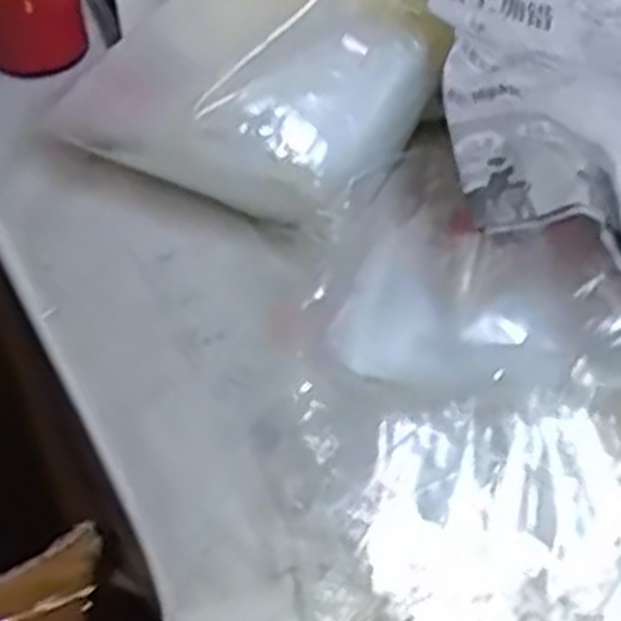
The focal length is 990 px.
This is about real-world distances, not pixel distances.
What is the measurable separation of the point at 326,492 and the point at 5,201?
0.270 meters

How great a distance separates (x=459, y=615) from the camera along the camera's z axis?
1.336 feet

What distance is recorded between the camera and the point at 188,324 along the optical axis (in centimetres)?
51.4

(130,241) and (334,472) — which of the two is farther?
(130,241)

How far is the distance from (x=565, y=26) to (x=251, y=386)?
339 mm

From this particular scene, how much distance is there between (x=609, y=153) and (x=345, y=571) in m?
0.274

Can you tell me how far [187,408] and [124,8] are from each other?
326mm

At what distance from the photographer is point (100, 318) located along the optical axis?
20.38 inches

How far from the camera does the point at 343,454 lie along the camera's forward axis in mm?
447

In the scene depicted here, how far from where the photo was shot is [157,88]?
575 millimetres

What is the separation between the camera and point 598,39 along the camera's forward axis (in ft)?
2.123

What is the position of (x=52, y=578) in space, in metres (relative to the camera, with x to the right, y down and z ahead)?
(-0.118, 0.123, 0.460)

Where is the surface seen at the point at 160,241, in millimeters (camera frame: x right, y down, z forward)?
(-81, -38, 544)

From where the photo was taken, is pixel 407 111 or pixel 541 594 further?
pixel 407 111

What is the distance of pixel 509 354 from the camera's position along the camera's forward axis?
1.613ft

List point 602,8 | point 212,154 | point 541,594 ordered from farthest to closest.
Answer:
point 602,8 > point 212,154 > point 541,594

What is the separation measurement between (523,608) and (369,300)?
0.166 metres

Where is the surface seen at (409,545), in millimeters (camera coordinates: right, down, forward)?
(43, 102, 427)

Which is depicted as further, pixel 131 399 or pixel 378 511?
pixel 131 399

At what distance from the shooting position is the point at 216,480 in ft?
1.481

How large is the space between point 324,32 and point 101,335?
209mm

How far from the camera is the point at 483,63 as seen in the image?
0.556 meters

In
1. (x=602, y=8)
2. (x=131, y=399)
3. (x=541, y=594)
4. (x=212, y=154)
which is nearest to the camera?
(x=541, y=594)
